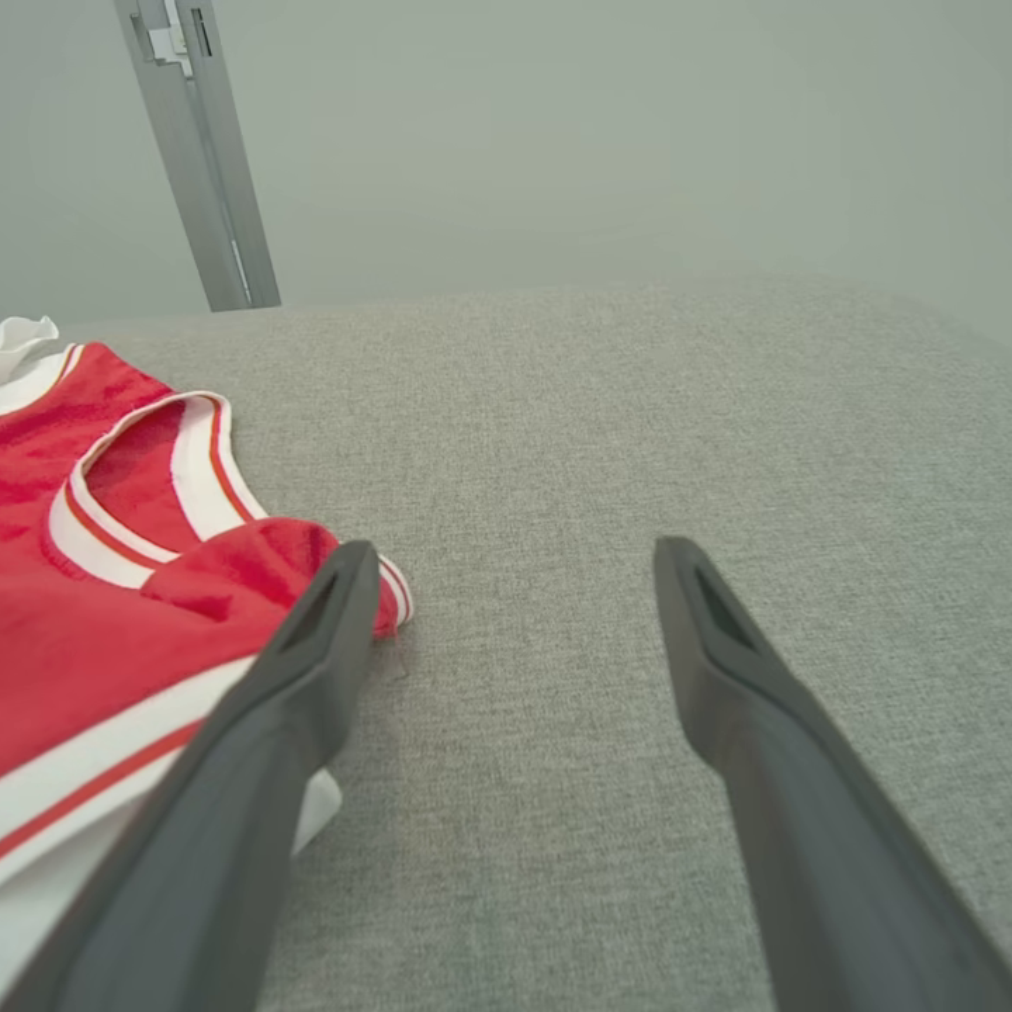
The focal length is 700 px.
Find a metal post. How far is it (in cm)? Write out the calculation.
Position in the image: (194, 155)
Edges: (163, 161), (242, 141)
Span in pixels = √((242 − 163)² + (161 − 141)²) = 81 px
Actual span ≈ 7.4 cm
Depth = focal length × actual span / span in pixels = 700 × 7.4 / 81 = 64.0 cm
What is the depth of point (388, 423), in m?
0.289
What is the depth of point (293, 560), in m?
0.166
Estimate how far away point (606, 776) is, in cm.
17.0
